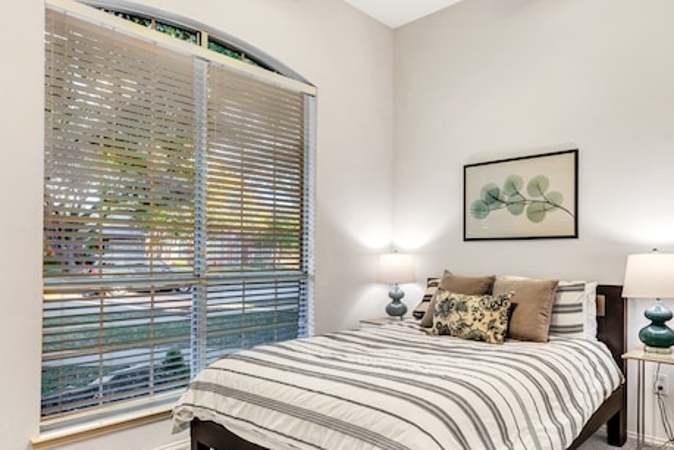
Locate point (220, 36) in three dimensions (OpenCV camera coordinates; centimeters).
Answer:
(-74, -123, 326)

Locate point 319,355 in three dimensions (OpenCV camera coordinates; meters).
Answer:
(-0.08, 0.64, 2.27)

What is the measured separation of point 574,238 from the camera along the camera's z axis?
3.10 meters

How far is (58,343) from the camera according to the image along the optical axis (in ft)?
8.34

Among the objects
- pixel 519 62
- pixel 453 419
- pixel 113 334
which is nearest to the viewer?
pixel 453 419

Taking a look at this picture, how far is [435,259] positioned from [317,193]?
1.15m

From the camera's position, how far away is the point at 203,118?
3137mm

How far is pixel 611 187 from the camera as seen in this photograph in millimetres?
2945

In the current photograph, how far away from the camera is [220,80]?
10.7 feet

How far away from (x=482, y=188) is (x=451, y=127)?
64 cm

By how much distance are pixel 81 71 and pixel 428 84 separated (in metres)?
2.63

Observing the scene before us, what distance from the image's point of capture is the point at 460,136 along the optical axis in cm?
385

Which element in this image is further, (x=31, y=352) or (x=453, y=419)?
(x=31, y=352)

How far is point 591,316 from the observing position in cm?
274

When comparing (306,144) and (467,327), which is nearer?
(467,327)

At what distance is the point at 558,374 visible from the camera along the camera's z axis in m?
2.05

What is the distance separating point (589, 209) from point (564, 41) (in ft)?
3.98

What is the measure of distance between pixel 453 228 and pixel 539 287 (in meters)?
1.20

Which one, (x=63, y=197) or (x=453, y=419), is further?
(x=63, y=197)

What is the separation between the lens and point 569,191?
3142mm

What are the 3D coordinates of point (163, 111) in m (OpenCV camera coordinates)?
(-1.02, -0.67, 2.96)

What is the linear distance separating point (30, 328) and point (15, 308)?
121 mm

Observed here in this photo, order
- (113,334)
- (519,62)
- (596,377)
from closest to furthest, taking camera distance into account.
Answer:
1. (596,377)
2. (113,334)
3. (519,62)
